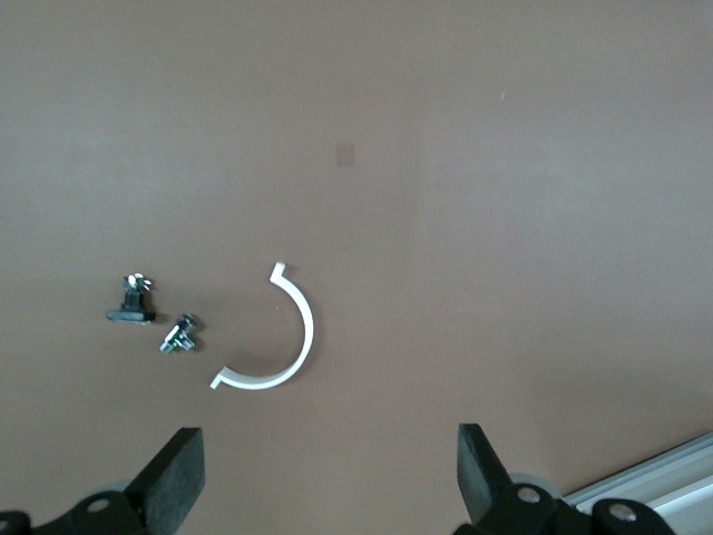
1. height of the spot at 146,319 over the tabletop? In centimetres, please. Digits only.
2.0
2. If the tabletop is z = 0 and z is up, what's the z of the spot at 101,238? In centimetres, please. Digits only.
0.0
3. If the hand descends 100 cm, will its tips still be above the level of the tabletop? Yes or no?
No
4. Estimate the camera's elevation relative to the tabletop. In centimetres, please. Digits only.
57.6
